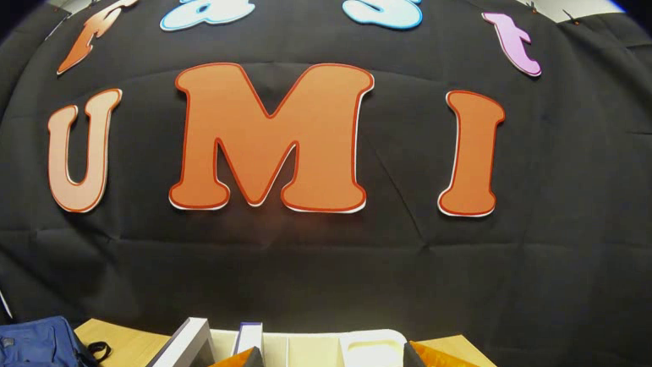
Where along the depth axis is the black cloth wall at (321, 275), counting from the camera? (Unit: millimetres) 490
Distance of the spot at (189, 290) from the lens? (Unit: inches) 18.6
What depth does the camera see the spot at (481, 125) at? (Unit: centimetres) 48.8
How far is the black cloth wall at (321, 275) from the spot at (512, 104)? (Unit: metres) 0.621
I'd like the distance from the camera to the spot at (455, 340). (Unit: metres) 0.530
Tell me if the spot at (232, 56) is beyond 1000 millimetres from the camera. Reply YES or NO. NO.
